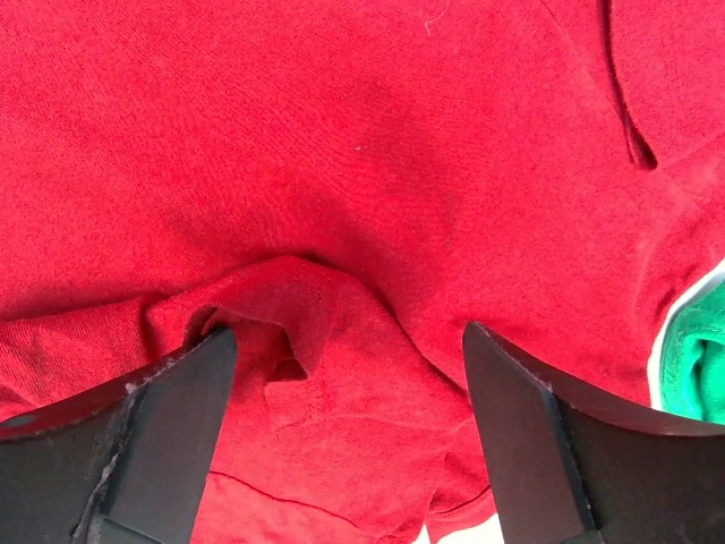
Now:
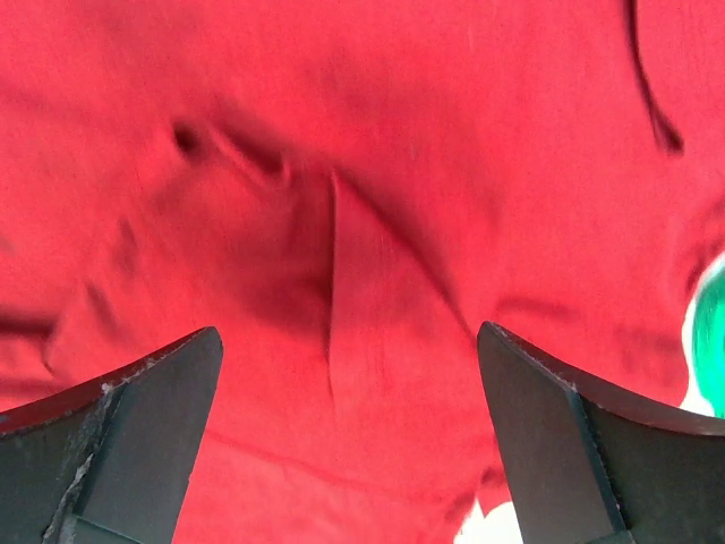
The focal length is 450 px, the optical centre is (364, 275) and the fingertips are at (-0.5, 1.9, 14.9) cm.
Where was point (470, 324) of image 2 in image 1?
[420, 344]
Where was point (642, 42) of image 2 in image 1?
[616, 47]
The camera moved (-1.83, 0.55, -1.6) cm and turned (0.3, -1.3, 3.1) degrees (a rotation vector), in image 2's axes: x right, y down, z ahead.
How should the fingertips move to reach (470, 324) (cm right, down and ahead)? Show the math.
In image 1: (420, 344)
Lens distortion: small
Without the rotation = (420, 344) rotated by (-0.3, 1.3, -3.1) degrees = (434, 343)
Parallax in x = 434 - 470 = -36 px
Pixels from centre = 434 - 364 = 70 px
Depth = (focal length · move right - pixels from centre · move ahead) / parallax = (450 · (-1.83) - 70 · (-1.6)) / (-36) = (-823.5 - (-112)) / (-36) = -711.5 / (-36) = 19.8 cm
Right of the camera = (x - centre x) · depth / focal length = (470 - 364) · 19.8 / 450 = 4.7 cm
Down from the camera = (y - centre y) · depth / focal length = (324 - 275) · 19.8 / 450 = 2.2 cm
Offset = (right, down, depth) - fingertips = (4.7, 2.2, 19.8) - (-0.5, 1.9, 14.9) = (5.2, 0.3, 4.9) cm
Between the fingers? no
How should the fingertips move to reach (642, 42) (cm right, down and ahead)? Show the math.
In image 1: (616, 47)
Lens distortion: small
Without the rotation = (616, 47) rotated by (-0.3, 1.3, -3.1) degrees = (616, 33)
Parallax in x = 616 - 642 = -26 px
Pixels from centre = 616 - 364 = 252 px
Depth = (focal length · move right - pixels from centre · move ahead) / parallax = (450 · (-1.83) - 252 · (-1.6)) / (-26) = (-823.5 - (-403.2)) / (-26) = -420.3 / (-26) = 16.2 cm
Right of the camera ≈ 10.2 cm
Down from the camera ≈ -8.5 cm
Offset = (right, down, depth) - fingertips = (10.2, -8.5, 16.2) - (-0.5, 1.9, 14.9) = (10.7, -10.4, 1.3) cm
Between the fingers? no
